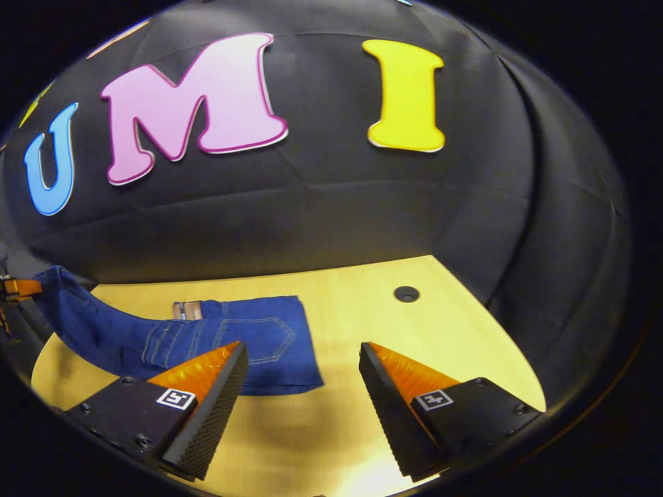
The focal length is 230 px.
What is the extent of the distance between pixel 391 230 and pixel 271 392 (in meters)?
0.44

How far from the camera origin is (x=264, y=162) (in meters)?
0.35

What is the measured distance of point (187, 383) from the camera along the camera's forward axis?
72 mm

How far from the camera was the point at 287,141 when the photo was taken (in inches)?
13.23

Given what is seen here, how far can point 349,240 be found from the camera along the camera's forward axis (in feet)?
1.65

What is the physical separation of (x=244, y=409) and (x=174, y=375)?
0.26 metres

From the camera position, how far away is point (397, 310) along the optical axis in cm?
41.5

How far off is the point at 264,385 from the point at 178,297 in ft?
1.29

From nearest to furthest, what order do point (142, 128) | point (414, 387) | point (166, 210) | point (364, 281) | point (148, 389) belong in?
point (148, 389)
point (414, 387)
point (142, 128)
point (166, 210)
point (364, 281)

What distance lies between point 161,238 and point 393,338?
1.809 ft

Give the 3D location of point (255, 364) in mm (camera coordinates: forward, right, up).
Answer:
(281, -110, -204)

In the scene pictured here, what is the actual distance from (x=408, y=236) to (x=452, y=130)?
305mm

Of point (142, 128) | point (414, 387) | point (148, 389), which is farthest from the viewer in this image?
point (142, 128)

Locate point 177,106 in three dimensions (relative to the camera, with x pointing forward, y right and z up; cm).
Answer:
(23.5, -25.0, 28.8)

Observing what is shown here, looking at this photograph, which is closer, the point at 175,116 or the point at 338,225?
the point at 175,116

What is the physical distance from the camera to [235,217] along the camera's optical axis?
413 mm

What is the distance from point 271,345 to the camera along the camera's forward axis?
319 mm

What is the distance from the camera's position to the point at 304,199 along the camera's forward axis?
1.365 feet

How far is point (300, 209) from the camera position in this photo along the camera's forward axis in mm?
431

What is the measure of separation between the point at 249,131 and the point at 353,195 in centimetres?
23.8

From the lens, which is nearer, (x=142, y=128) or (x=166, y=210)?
(x=142, y=128)

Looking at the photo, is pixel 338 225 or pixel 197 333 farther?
pixel 338 225

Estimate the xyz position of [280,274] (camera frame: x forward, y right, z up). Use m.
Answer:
(0.549, -0.130, -0.075)
